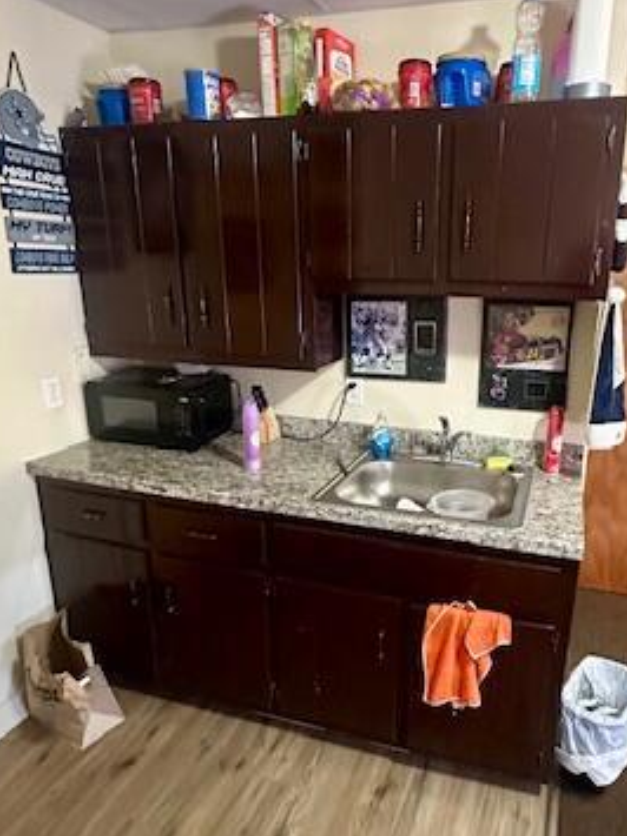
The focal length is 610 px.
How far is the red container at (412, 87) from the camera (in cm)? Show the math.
Opposite edges: (414, 58), (414, 109)
Physical span ~ 15.2 cm
Apparent span = 109 - 58 = 51 px
Depth = focal length * physical span / apparent span = 610 * 15.2 / 51 = 181.8 cm
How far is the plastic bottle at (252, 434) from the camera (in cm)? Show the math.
Opposite edges: (249, 395), (252, 473)
Physical span ~ 26.9 cm
Apparent span = sqrt((252 - 249)**2 + (473 - 395)**2) = 78 px
Depth = focal length * physical span / apparent span = 610 * 26.9 / 78 = 210.4 cm
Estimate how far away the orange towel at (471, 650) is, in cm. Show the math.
Opposite edges: (465, 603), (465, 710)
Physical span ~ 31.0 cm
Apparent span = 710 - 603 = 107 px
Depth = focal length * physical span / apparent span = 610 * 31.0 / 107 = 176.7 cm
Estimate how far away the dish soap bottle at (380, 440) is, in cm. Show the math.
Opposite edges: (381, 419), (381, 461)
Physical span ~ 15.7 cm
Apparent span = 461 - 419 = 42 px
Depth = focal length * physical span / apparent span = 610 * 15.7 / 42 = 228.0 cm
